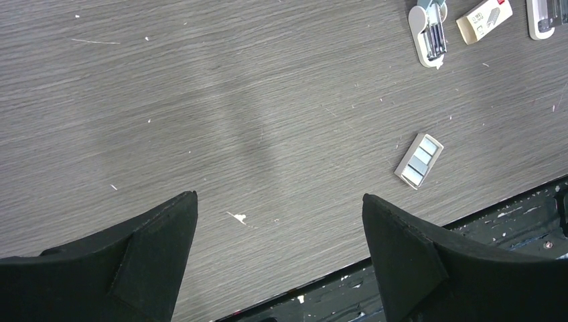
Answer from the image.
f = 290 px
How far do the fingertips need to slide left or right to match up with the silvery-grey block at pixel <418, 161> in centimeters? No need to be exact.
right: 15 centimetres
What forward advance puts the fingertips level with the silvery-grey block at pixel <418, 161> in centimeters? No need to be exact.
13 centimetres
